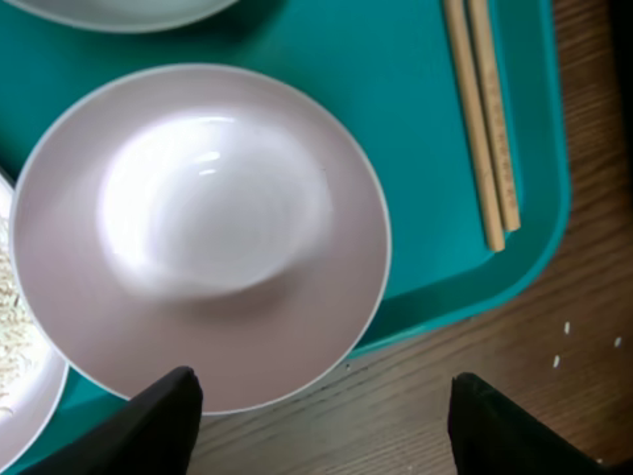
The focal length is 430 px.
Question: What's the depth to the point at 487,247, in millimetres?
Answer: 209 mm

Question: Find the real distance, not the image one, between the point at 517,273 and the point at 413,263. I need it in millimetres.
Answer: 49 mm

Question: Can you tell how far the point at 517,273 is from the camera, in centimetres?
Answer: 20 cm

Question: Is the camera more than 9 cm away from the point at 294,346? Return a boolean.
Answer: True

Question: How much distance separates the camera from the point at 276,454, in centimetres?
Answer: 23 cm

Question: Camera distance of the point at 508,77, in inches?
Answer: 7 in

